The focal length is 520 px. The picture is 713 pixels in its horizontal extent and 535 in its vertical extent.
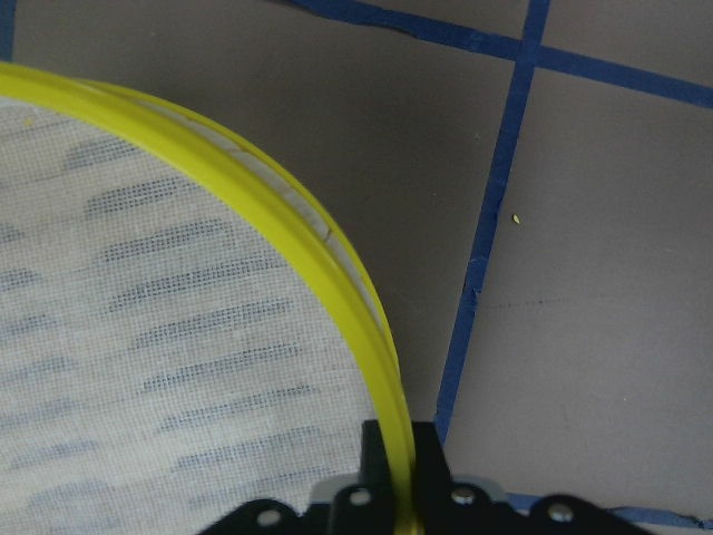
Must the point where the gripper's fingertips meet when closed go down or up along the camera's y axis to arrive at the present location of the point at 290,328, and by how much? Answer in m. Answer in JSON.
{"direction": "up", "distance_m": 0.040}

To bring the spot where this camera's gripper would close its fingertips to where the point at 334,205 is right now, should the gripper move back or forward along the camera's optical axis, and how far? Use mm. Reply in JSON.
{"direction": "forward", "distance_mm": 95}

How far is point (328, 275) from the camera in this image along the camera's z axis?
113 millimetres

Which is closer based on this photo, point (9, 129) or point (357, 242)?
point (9, 129)

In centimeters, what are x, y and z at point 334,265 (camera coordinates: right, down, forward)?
(-0.5, 0.0, 11.5)

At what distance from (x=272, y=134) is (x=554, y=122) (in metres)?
0.14

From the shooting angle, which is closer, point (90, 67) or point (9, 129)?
point (9, 129)

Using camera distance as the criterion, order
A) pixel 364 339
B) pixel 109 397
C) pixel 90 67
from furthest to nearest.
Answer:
pixel 90 67 → pixel 109 397 → pixel 364 339

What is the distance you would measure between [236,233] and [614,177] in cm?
20.5

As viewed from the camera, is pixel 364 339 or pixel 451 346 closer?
pixel 364 339

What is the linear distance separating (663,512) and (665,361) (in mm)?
98

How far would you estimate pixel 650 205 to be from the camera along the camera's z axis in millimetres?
269

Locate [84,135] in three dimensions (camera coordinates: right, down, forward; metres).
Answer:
(-0.075, -0.036, 0.141)

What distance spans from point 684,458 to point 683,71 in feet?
0.71

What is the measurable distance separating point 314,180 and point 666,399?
23.4 centimetres

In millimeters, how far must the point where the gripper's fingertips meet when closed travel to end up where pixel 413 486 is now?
26

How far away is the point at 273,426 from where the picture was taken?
0.16m

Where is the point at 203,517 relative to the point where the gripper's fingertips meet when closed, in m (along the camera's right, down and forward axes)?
(-0.063, 0.025, 0.011)

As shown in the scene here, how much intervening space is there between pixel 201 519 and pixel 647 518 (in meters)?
0.28

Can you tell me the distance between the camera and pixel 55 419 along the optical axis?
0.539 feet

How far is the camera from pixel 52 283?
0.505 feet

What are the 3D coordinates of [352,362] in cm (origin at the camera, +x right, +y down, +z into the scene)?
(-0.2, 2.8, 15.2)

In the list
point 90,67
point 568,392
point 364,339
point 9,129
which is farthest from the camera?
point 568,392

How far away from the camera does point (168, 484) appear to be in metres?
0.17

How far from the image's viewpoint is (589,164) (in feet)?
0.86

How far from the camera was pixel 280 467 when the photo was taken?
167 millimetres

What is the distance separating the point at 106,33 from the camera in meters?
0.23
